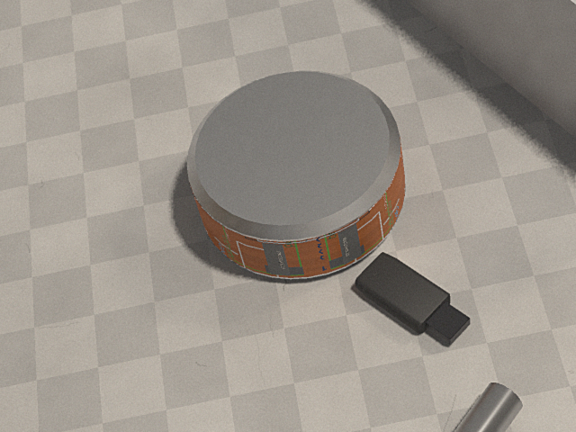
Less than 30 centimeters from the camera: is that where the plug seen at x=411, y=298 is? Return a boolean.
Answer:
False
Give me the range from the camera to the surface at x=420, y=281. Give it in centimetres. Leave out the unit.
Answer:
49.6
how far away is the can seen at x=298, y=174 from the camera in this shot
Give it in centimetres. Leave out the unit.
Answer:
50.0
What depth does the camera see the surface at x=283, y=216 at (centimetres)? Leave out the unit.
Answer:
49.0
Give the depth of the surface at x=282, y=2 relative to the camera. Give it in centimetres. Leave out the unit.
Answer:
60.6
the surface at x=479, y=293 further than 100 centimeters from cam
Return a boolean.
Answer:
False
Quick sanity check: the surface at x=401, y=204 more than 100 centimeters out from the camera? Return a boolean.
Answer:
False
